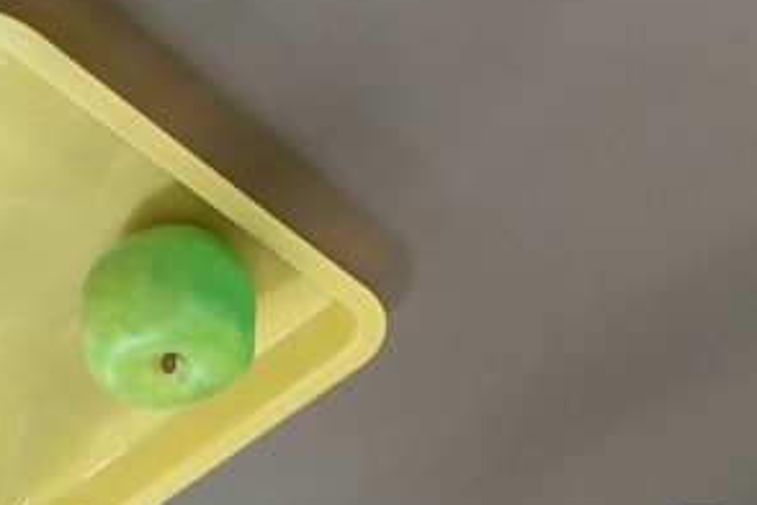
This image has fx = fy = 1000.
The apple at (166,315): how wide (mm)? A rough figure will do. -> Approx. 74 mm
how far away is the apple at (166,315) from the camera in this shot
Use mm. A rough figure will do. -> Approx. 421 mm
